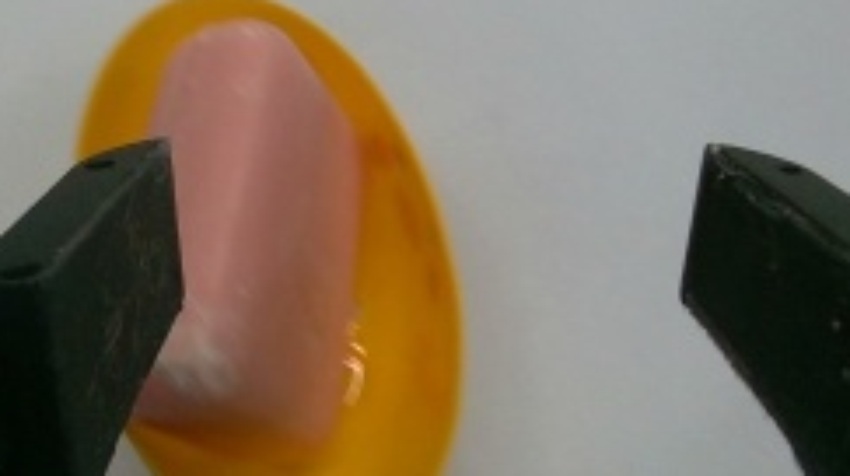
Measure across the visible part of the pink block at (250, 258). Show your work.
Real size ≈ 7.8 cm
Edge pixels: (242, 428), (262, 26)
Size in pixels = √((262 − 242)² + (428 − 26)²) = 402 px
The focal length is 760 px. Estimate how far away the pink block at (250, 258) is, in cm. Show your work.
Distance from the camera = focal length × real size ÷ size in pixels = 760 × 7.8 ÷ 402 = 14.7 cm
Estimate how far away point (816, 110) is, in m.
0.251
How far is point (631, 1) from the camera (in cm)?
26.7
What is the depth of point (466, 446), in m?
0.191
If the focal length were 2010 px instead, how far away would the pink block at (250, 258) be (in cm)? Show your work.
Distance from the camera = focal length × real size ÷ size in pixels = 2010 × 7.8 ÷ 402 = 39.0 cm
